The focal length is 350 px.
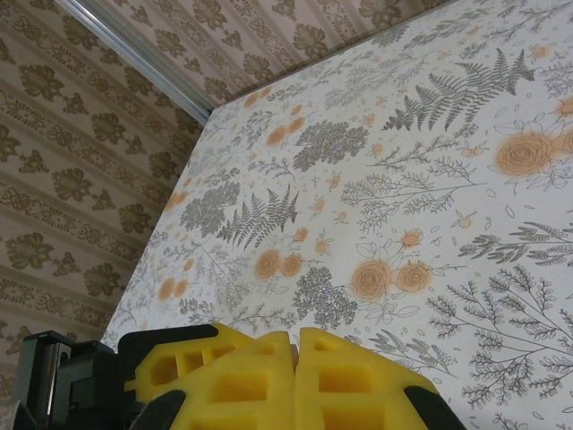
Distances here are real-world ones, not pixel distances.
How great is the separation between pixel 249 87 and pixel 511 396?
0.733 meters

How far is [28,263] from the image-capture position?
61.2 cm

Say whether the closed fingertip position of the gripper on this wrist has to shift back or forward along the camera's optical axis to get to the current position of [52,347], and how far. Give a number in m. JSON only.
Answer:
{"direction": "forward", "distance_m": 0.044}

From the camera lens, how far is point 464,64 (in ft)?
1.297

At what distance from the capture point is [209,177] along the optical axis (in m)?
0.661

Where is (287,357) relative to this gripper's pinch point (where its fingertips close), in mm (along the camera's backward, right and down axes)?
(19, -1, -5)

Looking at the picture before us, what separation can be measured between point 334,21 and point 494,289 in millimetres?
508

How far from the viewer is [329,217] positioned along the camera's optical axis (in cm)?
41.0

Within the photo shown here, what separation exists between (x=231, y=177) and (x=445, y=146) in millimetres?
362

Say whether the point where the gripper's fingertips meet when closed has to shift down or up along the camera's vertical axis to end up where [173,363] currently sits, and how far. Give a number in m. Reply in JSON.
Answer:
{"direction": "down", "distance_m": 0.024}

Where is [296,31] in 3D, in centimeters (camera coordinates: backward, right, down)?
(-62.4, 1.4, -32.8)

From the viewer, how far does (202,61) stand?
76.0 cm

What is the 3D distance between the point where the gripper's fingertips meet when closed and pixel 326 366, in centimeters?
2.4

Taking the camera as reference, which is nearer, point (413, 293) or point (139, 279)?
point (413, 293)

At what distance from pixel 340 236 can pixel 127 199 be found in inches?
21.51

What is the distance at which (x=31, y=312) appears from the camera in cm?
61.0

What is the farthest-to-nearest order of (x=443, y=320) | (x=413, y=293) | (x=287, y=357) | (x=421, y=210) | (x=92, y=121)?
(x=92, y=121), (x=421, y=210), (x=413, y=293), (x=443, y=320), (x=287, y=357)

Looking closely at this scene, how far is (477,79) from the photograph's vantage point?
1.220 feet

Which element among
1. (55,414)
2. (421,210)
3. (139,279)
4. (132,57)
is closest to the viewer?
(55,414)

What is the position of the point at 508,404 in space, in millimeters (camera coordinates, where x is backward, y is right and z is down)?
(-223, 142, 123)

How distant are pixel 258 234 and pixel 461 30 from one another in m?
0.362

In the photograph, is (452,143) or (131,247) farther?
(131,247)

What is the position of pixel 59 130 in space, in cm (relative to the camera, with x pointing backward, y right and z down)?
(-66.1, -43.9, -16.1)

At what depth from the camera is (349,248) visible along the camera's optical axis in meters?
0.368

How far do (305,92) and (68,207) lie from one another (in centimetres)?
49.5

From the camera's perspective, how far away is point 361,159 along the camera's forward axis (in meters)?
0.424

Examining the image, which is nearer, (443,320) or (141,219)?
(443,320)
